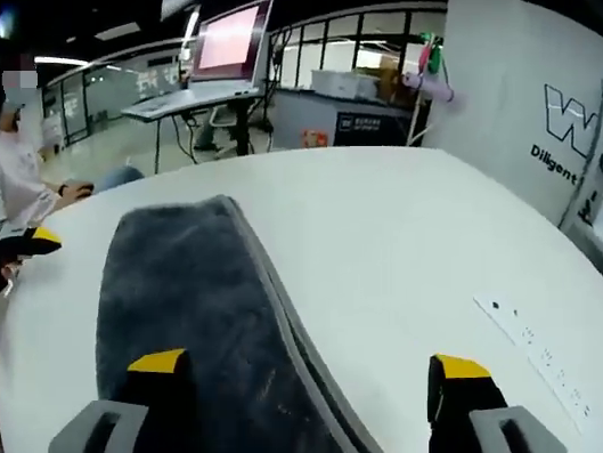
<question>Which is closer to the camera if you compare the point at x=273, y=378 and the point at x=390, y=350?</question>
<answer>The point at x=273, y=378 is closer.</answer>
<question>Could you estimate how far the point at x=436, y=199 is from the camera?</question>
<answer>The camera is 39.7cm from the point at x=436, y=199.</answer>
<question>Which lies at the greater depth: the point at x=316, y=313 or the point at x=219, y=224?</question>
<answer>The farther one is the point at x=219, y=224.</answer>
